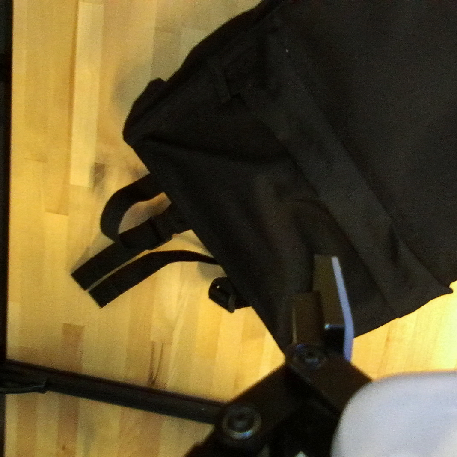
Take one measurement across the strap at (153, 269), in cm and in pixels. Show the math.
Physical span ≈ 13.8 cm
Opposite edges: (89, 293), (198, 253)
Span in pixels = sqrt((198 - 89)^2 + (293 - 253)^2) = 116 px
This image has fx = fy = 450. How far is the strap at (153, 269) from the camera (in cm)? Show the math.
Depth = focal length * physical span / span in pixels = 450 * 13.8 / 116 = 53.5 cm
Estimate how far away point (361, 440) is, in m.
0.071
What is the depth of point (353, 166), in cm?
38.3
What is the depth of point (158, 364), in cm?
56.9
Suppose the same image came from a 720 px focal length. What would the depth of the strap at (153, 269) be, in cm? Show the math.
Depth = focal length * physical span / span in pixels = 720 * 13.8 / 116 = 85.7 cm
